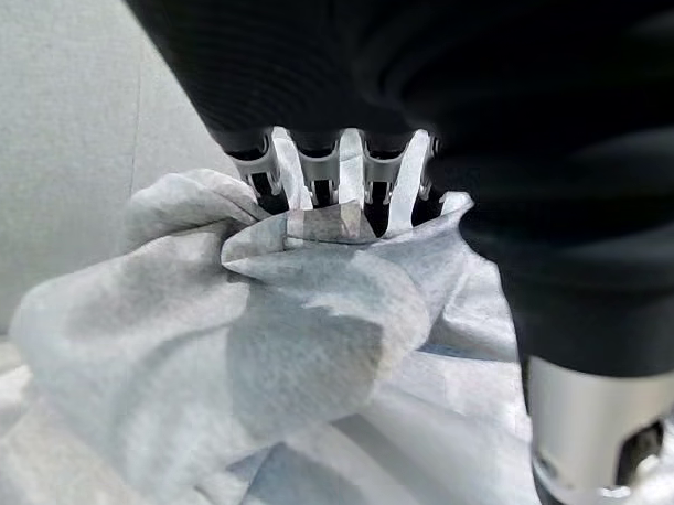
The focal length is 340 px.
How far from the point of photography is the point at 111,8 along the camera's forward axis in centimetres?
25.8

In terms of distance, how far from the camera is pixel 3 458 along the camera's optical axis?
0.415 feet

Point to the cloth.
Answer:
[206, 344]

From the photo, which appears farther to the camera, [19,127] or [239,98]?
[19,127]

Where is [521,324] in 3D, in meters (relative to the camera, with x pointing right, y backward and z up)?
(0.034, -0.062, -0.013)

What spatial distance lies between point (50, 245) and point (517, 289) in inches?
13.18

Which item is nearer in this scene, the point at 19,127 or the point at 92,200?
the point at 19,127

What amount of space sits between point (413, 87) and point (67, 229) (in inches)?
12.42

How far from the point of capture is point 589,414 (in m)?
0.057

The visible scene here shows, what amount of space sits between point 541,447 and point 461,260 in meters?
0.083

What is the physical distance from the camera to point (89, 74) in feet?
0.846

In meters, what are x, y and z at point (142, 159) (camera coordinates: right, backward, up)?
(-0.157, -0.292, 0.075)

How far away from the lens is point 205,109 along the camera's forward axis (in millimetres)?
82

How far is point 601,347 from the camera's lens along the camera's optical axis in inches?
2.05

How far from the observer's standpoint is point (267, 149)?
12.0 cm

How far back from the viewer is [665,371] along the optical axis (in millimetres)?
51

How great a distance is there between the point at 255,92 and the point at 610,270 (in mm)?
69

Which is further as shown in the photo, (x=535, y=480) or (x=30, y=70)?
(x=30, y=70)
